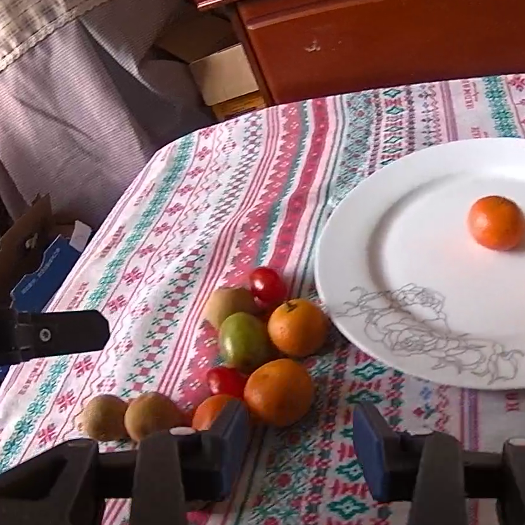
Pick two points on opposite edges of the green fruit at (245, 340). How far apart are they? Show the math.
Physical size ≈ 2.6 cm
Edges: (220, 348), (267, 335)
Size in the image = √((267 − 220)² + (348 − 335)²) = 49 px
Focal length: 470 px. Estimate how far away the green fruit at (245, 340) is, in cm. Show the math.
Distance = focal length × physical size / size in the image = 470 × 2.6 / 49 = 24.9 cm
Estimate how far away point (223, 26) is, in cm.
74.5
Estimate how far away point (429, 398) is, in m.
0.204
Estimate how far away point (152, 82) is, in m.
0.563
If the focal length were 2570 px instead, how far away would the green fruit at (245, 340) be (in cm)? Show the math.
Distance = focal length × physical size / size in the image = 2570 × 2.6 / 49 = 136.4 cm
